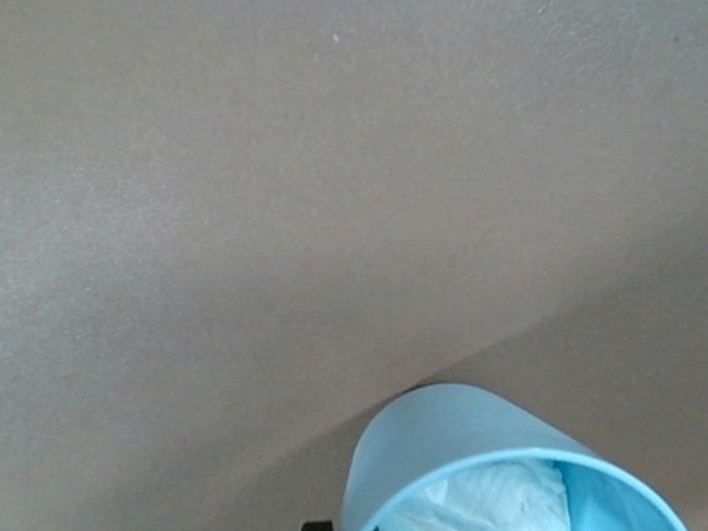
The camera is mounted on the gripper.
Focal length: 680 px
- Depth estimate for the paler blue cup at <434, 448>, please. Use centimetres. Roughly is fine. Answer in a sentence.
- Measured from the camera, the paler blue cup at <434, 448> is 14 centimeters away.
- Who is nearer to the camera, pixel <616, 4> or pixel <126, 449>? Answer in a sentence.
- In the comparison between pixel <616, 4> and pixel <126, 449>, the closer to the camera is pixel <616, 4>.
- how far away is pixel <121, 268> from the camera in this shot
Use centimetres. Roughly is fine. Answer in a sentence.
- From where the picture was taken, pixel <121, 268> is about 20 centimeters away.
